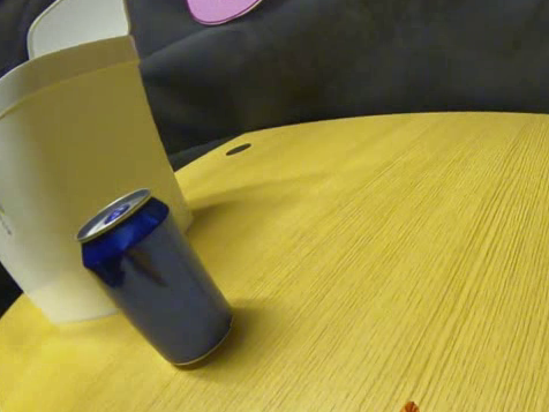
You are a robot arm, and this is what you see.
Find the distance between the point at (267, 156) and the camera. Measure in centimeters. Use a full sentence. The camera sees the point at (267, 156) at a depth of 62.4 centimetres.
Find the distance between the point at (292, 106) and the camera. Measure in centimeters. Use a full sentence. The camera sees the point at (292, 106) at a depth of 84.0 centimetres.
Find the distance between the point at (309, 173) and the camera. Measure in centimeters. Use a full sentence. The camera sees the point at (309, 173) at a depth of 46.8 centimetres.
Find the distance between the point at (167, 263) and the camera. Measure in centimeters. Use a full sentence. The camera sees the point at (167, 263) at a depth of 19.8 centimetres.
